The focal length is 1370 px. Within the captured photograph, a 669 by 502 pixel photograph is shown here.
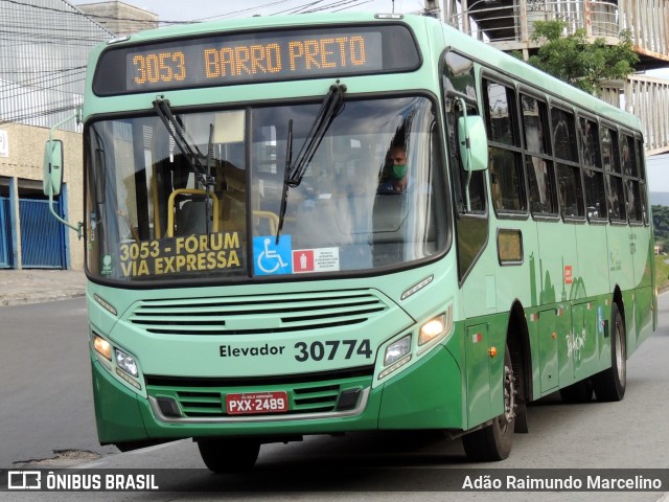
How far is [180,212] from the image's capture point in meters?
8.66

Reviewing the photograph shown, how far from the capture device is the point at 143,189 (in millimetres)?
8781

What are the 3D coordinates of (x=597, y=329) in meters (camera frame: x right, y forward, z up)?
(2.56, 13.38, -0.77)

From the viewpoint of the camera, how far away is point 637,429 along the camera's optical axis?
37.8 ft

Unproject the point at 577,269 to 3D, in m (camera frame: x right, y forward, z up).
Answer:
(2.22, 12.55, -0.17)

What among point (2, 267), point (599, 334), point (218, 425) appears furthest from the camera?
point (2, 267)

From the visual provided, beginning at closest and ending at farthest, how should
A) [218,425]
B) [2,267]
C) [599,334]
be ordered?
1. [218,425]
2. [599,334]
3. [2,267]

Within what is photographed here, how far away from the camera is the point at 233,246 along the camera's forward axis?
27.8 ft

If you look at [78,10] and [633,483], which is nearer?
[633,483]

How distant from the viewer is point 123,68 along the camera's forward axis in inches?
354

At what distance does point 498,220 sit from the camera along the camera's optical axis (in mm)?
9773

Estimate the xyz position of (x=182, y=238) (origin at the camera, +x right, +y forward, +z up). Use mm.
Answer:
(-955, 8617, 75)

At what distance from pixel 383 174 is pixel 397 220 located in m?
0.30

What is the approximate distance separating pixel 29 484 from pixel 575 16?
160 feet

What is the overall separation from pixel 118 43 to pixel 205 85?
2.43ft

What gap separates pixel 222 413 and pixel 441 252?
1.67m

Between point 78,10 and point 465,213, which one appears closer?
point 465,213

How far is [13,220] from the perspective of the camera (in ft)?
144

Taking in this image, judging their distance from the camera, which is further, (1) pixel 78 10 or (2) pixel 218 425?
(1) pixel 78 10

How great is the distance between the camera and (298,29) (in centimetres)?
873

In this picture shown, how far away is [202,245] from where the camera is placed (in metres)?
8.55

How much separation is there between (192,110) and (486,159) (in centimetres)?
189

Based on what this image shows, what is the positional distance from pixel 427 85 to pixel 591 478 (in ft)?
8.86
